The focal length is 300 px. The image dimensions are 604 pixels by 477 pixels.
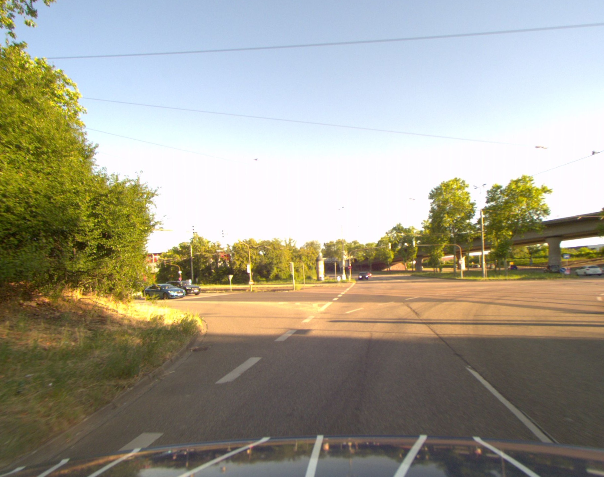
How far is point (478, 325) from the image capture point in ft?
26.0

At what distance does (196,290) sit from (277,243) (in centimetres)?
4785

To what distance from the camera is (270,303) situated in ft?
64.8

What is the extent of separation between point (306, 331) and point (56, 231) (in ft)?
21.4

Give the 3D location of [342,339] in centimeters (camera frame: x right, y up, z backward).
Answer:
(104, -258, -741)

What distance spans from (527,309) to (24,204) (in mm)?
14477

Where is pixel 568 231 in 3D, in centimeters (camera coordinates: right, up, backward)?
(6722, 163, -7343)

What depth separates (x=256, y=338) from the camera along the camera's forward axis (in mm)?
8543

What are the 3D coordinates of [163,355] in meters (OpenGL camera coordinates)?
(-2.93, -2.52, -6.38)

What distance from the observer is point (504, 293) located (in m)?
16.6

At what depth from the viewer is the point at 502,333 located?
6.86m

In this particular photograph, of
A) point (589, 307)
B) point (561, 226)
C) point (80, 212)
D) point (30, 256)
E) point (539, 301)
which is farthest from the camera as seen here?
point (561, 226)

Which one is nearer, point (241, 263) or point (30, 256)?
point (30, 256)

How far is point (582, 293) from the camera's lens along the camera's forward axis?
1460 cm

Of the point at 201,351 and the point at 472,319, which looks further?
the point at 472,319

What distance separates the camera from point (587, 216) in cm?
6764

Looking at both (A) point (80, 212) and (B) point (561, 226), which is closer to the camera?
(A) point (80, 212)

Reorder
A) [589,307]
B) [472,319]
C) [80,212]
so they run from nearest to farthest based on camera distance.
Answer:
[80,212]
[472,319]
[589,307]

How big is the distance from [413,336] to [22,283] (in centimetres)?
836

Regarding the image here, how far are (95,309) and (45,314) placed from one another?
1932mm

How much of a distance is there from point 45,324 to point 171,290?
21.7 meters

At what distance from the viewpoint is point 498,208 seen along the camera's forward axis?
50.5m

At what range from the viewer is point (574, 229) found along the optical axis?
72.1 m
